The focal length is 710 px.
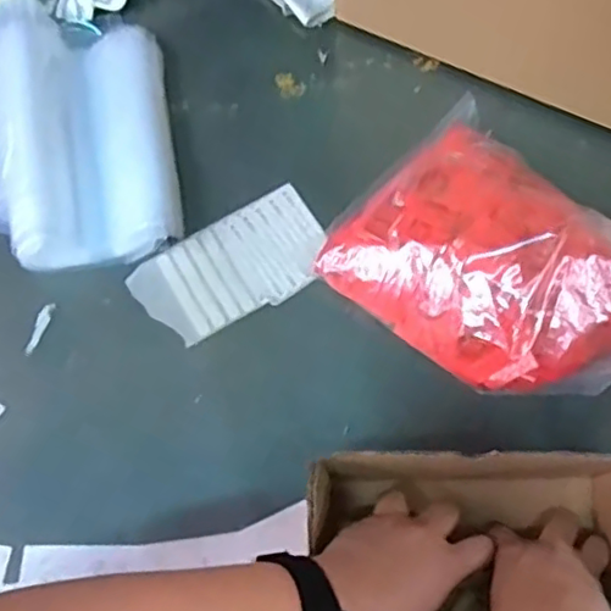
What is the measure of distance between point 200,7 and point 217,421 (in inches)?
14.79

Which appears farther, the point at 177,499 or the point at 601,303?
the point at 177,499

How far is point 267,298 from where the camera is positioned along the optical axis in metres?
0.575

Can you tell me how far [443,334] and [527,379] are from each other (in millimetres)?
69

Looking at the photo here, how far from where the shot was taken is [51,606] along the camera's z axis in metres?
0.283

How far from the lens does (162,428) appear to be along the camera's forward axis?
0.547 meters

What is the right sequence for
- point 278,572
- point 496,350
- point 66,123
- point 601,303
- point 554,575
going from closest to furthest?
point 278,572 → point 554,575 → point 601,303 → point 496,350 → point 66,123

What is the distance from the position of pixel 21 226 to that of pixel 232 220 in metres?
0.161

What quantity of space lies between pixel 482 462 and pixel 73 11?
1.720 ft

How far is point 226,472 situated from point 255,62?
36.1cm

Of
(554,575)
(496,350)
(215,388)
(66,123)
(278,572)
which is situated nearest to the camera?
(278,572)

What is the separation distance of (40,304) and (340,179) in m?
0.263

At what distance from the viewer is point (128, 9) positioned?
684 mm

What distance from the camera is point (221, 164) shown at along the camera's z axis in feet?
2.058

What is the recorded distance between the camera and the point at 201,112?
647 millimetres

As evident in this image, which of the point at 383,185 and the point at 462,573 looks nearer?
the point at 462,573

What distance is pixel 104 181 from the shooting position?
2.018ft

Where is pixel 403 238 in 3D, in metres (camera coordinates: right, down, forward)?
(0.072, -0.045, 0.521)

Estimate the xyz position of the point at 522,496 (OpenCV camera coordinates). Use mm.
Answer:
(161, 143, 497)

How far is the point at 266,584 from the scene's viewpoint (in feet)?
1.106

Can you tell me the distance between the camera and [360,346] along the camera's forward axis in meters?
0.541

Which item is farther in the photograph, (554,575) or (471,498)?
(471,498)

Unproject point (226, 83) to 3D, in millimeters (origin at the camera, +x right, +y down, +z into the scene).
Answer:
(-65, -187, 657)
